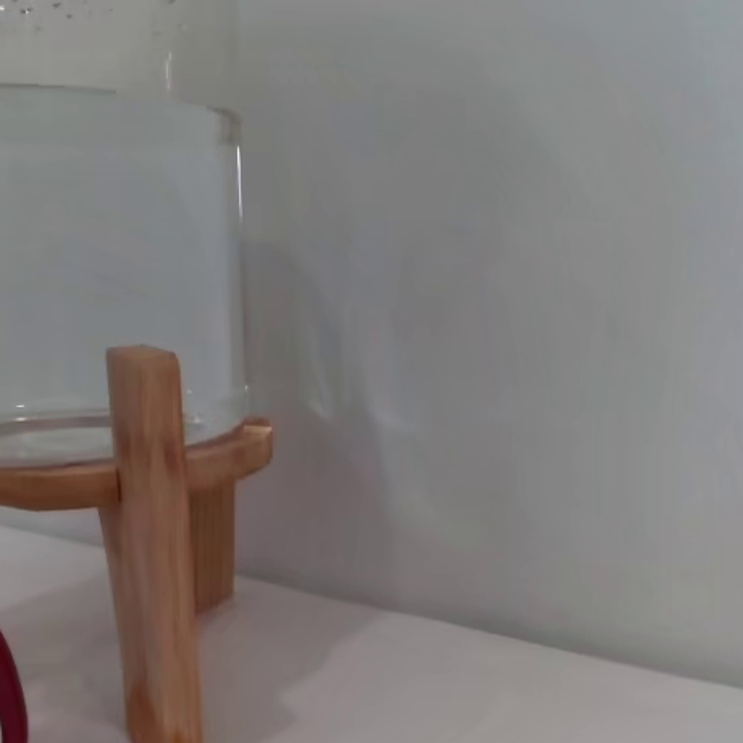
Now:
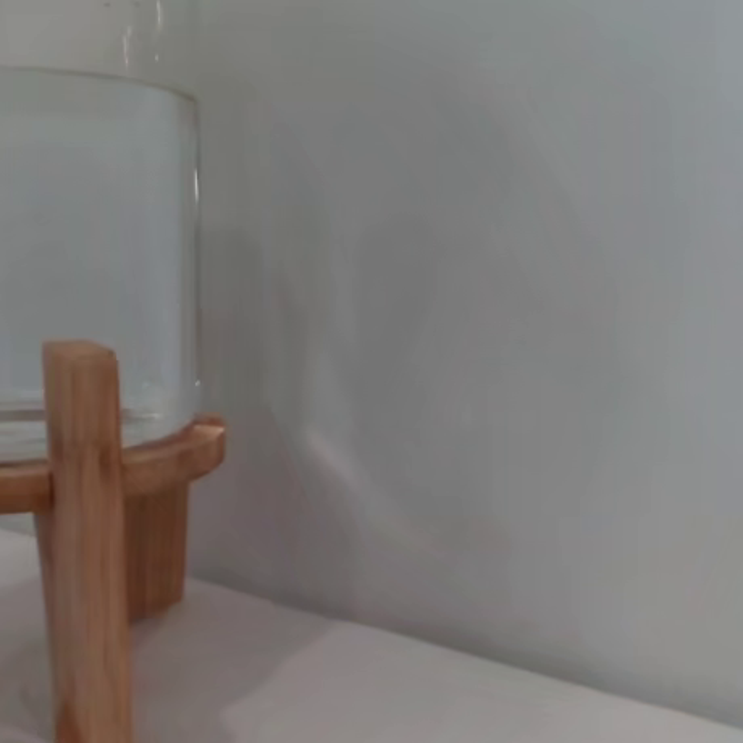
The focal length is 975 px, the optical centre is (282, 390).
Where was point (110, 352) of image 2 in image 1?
[172, 355]
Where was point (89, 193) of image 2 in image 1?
[143, 207]
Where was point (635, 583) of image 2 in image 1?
[672, 562]
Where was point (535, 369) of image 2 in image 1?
[567, 359]
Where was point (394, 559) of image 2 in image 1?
[436, 549]
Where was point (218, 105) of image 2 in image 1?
[252, 121]
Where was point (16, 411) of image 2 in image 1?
[83, 413]
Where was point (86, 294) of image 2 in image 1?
[143, 302]
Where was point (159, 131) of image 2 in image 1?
[205, 147]
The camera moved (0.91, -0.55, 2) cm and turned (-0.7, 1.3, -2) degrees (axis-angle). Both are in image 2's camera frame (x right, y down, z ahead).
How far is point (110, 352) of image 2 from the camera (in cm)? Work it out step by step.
In image 1: (172, 355)
Lens distortion: small
Corrected for the turn = (172, 355) rotated by (0.7, -1.3, 2) degrees = (151, 339)
Shift in x = 151 − 110 = 41 px
Pixels from centre = 151 − 282 = -131 px
Depth = (focal length × move right − pixels from centre × move ahead) / shift = (975 × 0.91 − (-131) × 2) / 41 = (887.25 − (-262)) / 41 = 1149.25 / 41 = 28.0 cm
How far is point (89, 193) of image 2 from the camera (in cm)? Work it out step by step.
In image 1: (143, 207)
Lens distortion: small
Corrected for the turn = (143, 207) rotated by (0.7, -1.3, 2) degrees = (127, 189)
Shift in x = 127 − 89 = 38 px
Pixels from centre = 127 − 282 = -155 px
Depth = (focal length × move right − pixels from centre × move ahead) / shift = (975 × 0.91 − (-155) × 2) / 38 = (887.25 − (-310)) / 38 = 1197.25 / 38 = 31.5 cm
